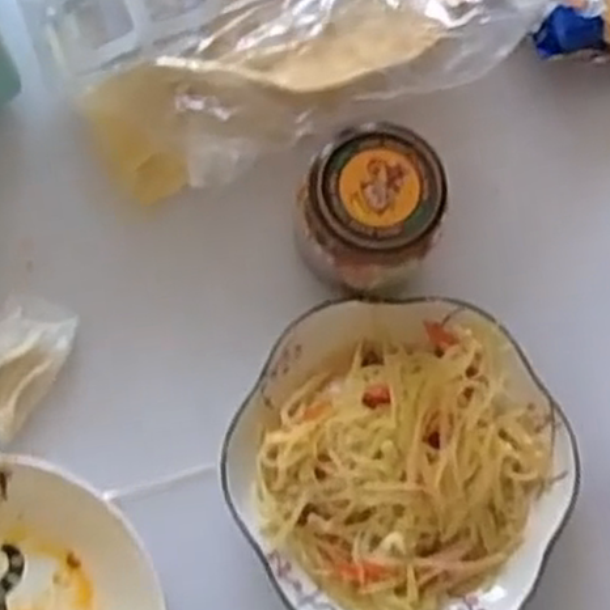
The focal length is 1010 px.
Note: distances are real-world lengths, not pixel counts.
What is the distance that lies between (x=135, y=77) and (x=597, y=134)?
0.308 meters

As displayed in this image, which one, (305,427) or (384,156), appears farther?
(305,427)

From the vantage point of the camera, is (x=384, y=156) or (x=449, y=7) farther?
(x=449, y=7)

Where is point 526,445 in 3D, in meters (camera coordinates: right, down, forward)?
(0.130, 0.081, 0.603)

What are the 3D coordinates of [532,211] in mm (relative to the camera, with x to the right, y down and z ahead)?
(156, -65, 692)

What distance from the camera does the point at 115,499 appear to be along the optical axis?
0.603 metres

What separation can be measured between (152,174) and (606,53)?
30.2cm

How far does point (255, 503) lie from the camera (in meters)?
0.591

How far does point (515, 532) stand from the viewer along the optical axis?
596 mm

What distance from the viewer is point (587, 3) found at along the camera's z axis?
630 millimetres

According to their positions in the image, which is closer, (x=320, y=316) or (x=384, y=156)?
(x=384, y=156)

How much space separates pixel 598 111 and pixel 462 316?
0.177 m

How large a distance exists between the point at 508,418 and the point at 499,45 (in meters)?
0.225

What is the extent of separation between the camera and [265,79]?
22.67 inches

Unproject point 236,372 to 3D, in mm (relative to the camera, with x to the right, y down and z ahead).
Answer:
(-43, 41, 631)

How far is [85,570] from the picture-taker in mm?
593

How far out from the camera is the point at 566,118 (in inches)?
26.23

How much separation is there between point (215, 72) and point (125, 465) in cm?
23.9

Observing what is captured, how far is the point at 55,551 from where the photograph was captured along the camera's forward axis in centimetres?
59.6

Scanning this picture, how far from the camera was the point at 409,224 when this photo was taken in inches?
20.62

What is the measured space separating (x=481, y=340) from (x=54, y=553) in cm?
27.8
